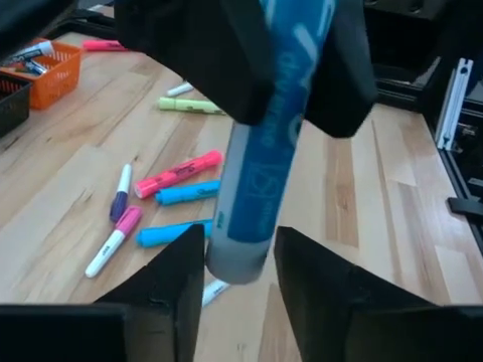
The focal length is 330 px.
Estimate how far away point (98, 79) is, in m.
0.549
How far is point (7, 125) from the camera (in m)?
0.407
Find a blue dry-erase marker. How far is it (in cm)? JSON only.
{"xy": [261, 152], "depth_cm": 8.1}
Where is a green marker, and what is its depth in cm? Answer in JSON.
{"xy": [168, 104], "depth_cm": 50.0}
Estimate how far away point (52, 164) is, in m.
0.389
